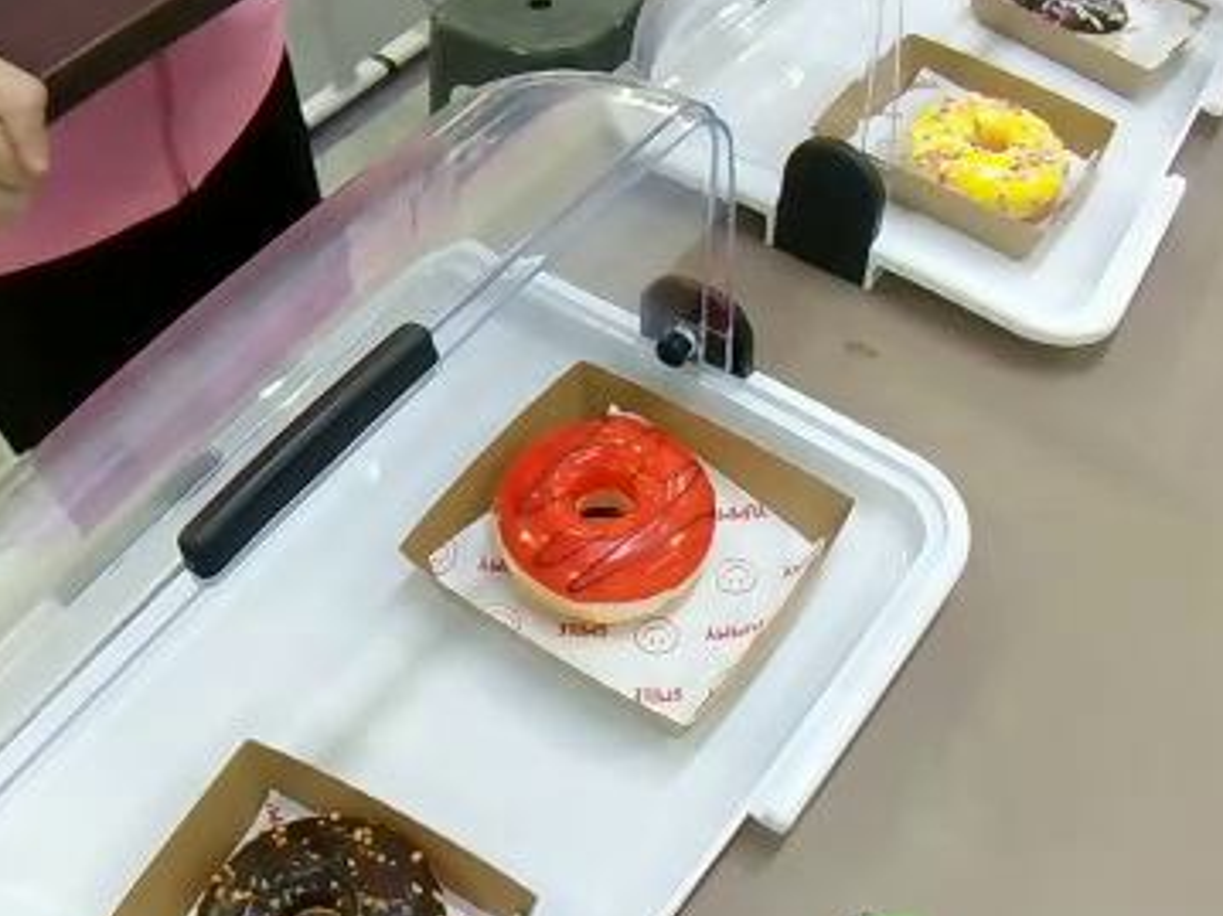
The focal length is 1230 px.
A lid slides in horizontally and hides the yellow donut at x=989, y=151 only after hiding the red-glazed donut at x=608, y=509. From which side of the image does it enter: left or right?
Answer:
Left.
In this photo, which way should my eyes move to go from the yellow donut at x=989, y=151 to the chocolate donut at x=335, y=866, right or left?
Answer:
Left.
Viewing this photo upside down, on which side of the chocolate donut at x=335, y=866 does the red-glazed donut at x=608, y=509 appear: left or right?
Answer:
Left.
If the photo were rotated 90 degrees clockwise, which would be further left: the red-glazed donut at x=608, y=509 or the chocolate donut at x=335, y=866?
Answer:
The chocolate donut.
